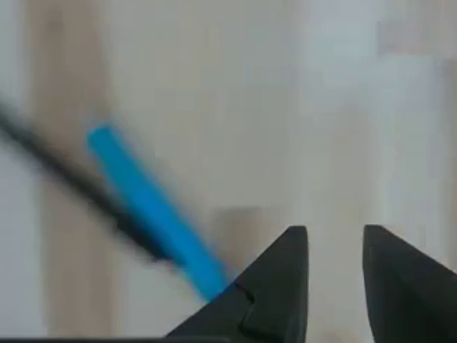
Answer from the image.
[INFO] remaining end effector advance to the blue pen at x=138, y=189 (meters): 0.117
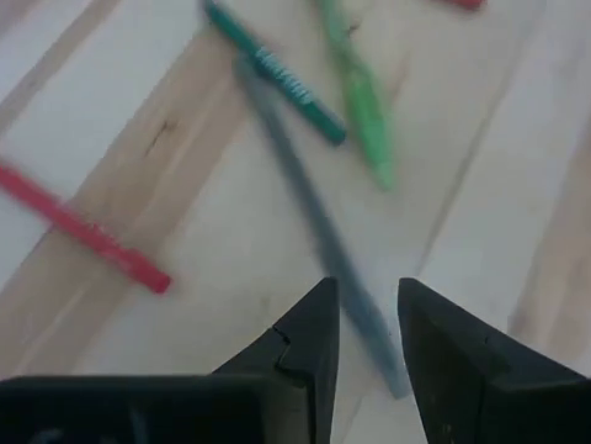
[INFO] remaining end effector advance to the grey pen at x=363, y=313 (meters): 0.040
